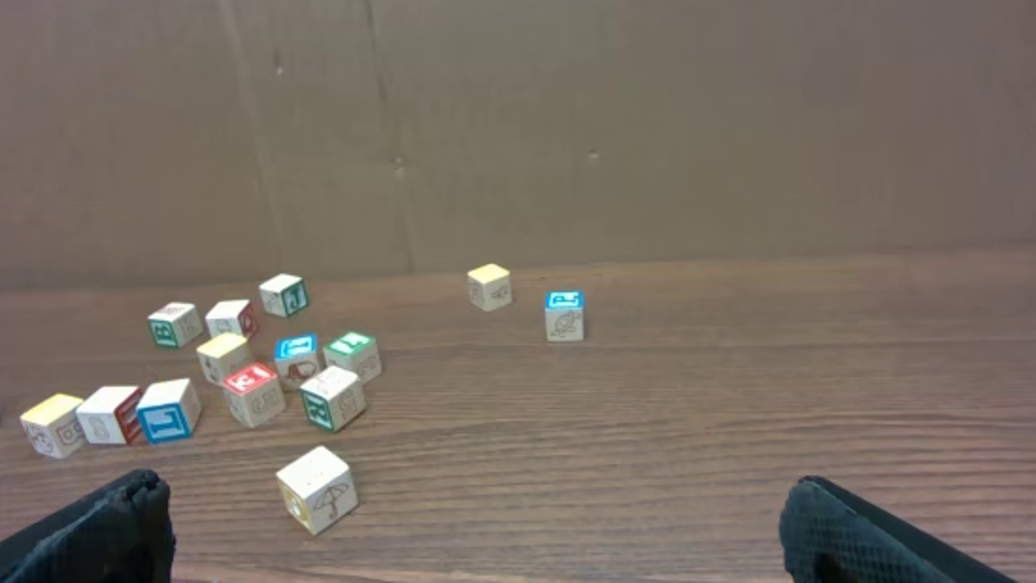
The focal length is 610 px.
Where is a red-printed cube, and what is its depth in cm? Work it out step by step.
Position in the image: (253, 391)
Edge pixels: (241, 368), (267, 420)
Size in pixels = sqrt((267 - 241)^2 + (420 - 368)^2) = 58 px
Real size: about 4.2 cm
Depth = focal length * real size / size in pixels = 610 * 4.2 / 58 = 44.2 cm
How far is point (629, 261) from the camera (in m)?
0.63
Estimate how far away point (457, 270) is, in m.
0.66
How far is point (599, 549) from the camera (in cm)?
30.8
